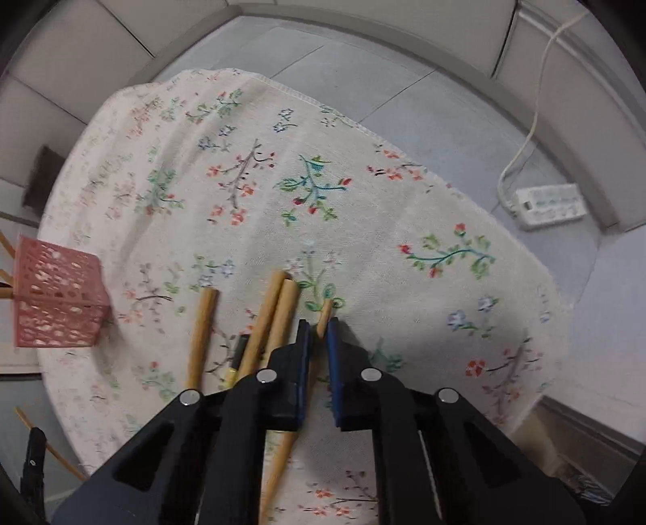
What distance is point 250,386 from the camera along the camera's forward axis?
0.073 m

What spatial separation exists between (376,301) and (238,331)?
78mm

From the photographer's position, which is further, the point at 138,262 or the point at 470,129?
the point at 470,129

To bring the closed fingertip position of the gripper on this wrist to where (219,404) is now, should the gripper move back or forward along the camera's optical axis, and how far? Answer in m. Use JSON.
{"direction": "back", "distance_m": 0.059}

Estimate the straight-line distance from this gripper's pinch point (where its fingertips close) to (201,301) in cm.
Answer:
7.5

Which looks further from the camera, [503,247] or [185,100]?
[185,100]

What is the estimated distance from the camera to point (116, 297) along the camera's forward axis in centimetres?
16.2

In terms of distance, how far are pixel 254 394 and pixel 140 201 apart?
0.186m

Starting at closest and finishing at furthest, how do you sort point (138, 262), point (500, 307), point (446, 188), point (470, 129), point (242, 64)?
1. point (500, 307)
2. point (446, 188)
3. point (138, 262)
4. point (470, 129)
5. point (242, 64)

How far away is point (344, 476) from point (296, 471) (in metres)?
0.029

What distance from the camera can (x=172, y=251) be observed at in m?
0.152

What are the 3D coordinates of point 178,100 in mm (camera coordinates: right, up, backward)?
(-147, 174, -185)

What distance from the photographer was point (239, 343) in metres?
0.132

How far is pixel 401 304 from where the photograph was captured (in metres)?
0.117

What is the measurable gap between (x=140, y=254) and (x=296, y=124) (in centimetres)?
15.1

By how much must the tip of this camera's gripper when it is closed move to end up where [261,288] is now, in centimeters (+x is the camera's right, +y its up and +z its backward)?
(-3.3, 2.5, -0.5)

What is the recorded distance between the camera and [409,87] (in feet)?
1.376

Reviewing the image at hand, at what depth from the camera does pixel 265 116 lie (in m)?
0.151

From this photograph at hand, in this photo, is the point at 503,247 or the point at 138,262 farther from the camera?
the point at 138,262

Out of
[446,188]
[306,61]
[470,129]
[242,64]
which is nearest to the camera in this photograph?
[446,188]

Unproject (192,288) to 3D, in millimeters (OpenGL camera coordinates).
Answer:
(-81, -14, -144)

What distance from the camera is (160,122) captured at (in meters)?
0.185

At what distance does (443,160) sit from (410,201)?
13.92 inches

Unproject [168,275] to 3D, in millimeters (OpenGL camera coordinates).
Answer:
(-104, -6, -150)

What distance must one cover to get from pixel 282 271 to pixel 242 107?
133mm

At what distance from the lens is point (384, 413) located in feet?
0.202

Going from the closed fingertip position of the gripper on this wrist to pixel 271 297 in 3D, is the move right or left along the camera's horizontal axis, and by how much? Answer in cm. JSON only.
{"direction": "left", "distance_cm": 2.6}
